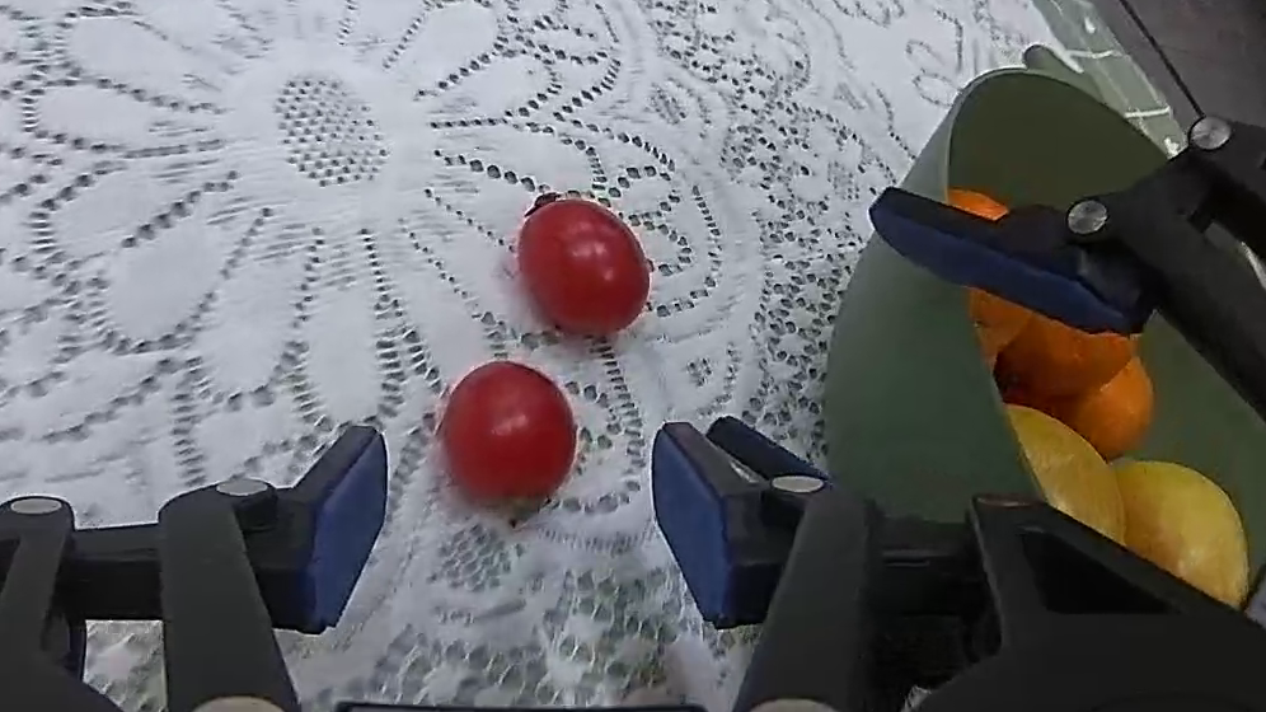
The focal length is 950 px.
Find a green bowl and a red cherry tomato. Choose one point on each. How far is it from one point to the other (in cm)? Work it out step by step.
Green bowl: pixel (920, 436), depth ≈ 18.5 cm
Red cherry tomato: pixel (581, 263), depth ≈ 22.4 cm
Difference in the image plane ≈ 7.9 cm
Depth difference = 22.4 − 18.5 = 3.9 cm
Straight-line distance = √(difference in the image plane² + depth difference²) = √(7.9² + 3.9²) = 8.8 cm
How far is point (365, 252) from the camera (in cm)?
22.6
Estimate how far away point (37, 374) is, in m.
0.178
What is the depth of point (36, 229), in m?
0.195
